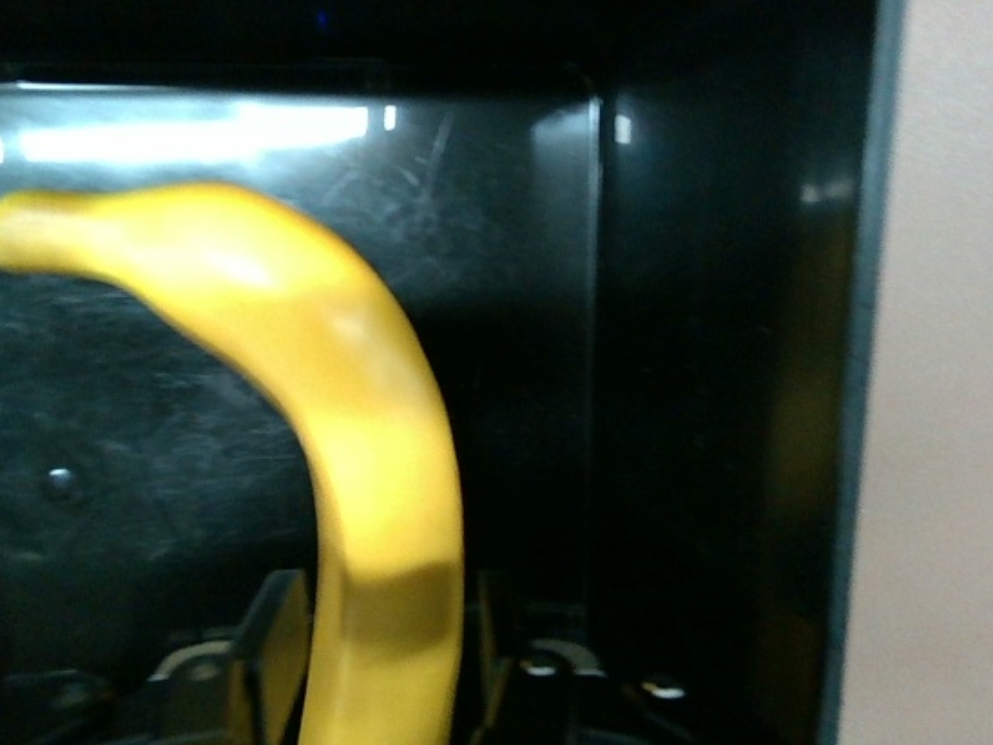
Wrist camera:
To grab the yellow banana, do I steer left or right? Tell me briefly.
Left, no doubt.
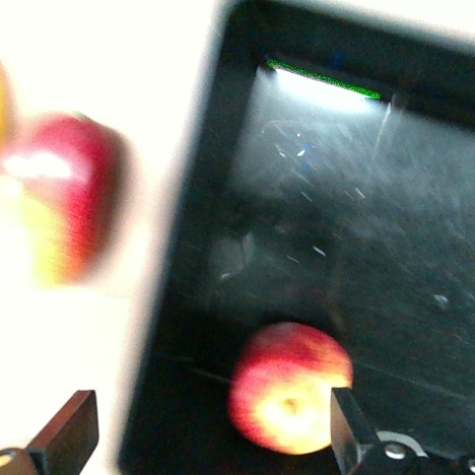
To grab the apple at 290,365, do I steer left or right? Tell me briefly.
Right, no doubt.
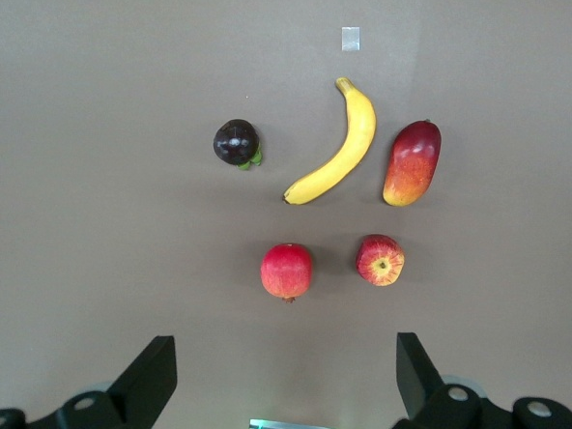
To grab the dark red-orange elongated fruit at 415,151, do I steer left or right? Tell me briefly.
Right, no doubt.
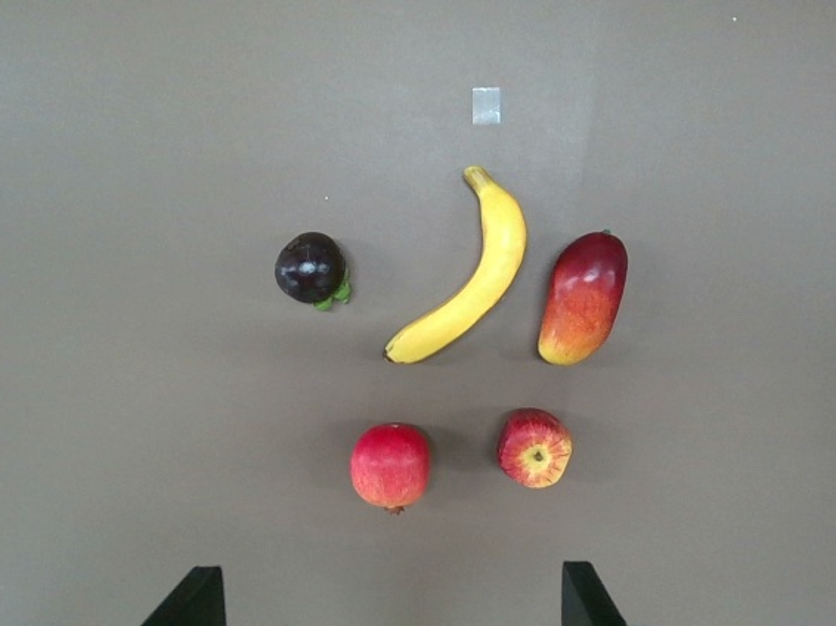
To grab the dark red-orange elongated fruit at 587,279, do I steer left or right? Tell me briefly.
Right, no doubt.
